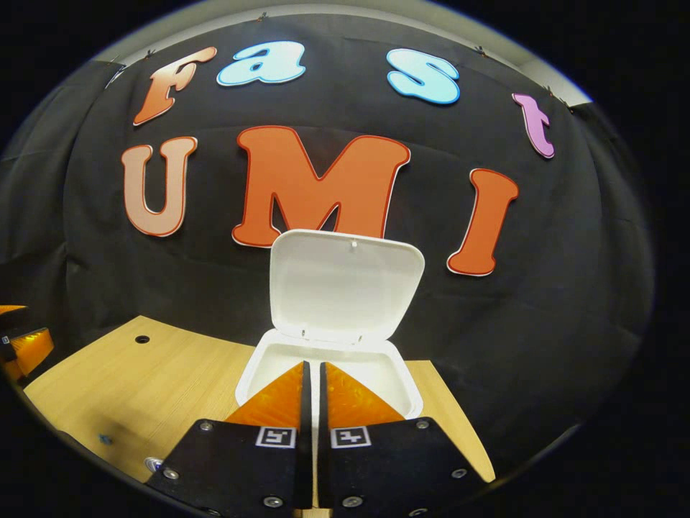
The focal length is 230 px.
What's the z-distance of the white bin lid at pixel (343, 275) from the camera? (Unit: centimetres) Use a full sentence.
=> The distance from the camera to the white bin lid at pixel (343, 275) is 28.1 cm.
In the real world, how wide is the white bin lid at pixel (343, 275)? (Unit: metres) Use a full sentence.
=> From the image, the width of the white bin lid at pixel (343, 275) is estimated at 0.189 m.
